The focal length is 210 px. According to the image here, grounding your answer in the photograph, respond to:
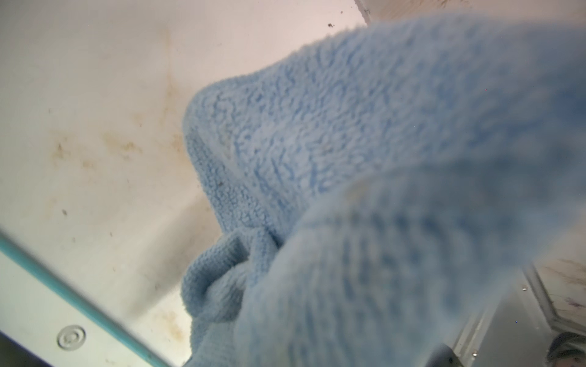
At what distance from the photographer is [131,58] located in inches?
5.60

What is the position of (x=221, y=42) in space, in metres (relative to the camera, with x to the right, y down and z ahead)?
(-0.059, -0.105, 0.166)

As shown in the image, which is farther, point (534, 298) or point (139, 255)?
point (534, 298)

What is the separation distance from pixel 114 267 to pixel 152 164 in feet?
0.22

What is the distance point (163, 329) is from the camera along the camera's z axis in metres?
0.15

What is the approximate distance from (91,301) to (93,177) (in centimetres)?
7.4

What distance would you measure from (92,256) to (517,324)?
0.57 metres

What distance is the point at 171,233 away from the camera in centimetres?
15.0

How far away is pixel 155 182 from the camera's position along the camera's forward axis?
14.7cm

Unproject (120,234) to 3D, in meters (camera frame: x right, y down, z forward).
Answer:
(-0.118, 0.033, 0.138)

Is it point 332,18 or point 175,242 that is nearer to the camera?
point 175,242

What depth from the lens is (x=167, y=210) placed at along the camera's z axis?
0.15 metres

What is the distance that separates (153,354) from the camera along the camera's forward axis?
14.4cm

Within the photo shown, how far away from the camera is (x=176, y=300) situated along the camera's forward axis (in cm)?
15.0

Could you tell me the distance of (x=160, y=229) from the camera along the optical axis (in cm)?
14.7

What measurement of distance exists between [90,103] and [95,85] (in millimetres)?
12

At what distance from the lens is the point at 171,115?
5.96 inches

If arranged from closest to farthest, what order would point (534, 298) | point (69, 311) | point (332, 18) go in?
point (69, 311), point (332, 18), point (534, 298)

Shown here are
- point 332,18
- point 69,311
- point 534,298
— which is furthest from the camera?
point 534,298

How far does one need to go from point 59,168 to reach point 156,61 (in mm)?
90

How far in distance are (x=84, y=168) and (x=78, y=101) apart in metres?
0.04

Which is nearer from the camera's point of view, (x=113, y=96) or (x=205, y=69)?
(x=113, y=96)

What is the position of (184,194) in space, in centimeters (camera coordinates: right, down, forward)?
(-8.3, 0.8, 15.4)
